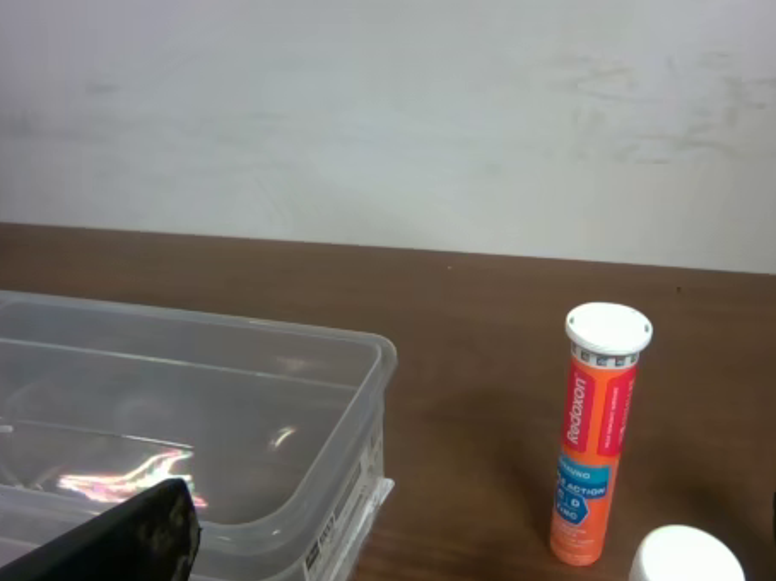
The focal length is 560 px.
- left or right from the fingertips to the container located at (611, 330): right
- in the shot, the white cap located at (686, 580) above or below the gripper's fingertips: below
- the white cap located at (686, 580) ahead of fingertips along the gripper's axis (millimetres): 33
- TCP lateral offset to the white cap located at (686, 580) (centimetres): 6.0 to the right
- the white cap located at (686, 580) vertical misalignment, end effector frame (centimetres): 5.8 down
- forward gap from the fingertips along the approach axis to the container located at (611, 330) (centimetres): 12.4
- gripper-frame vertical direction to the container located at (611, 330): down
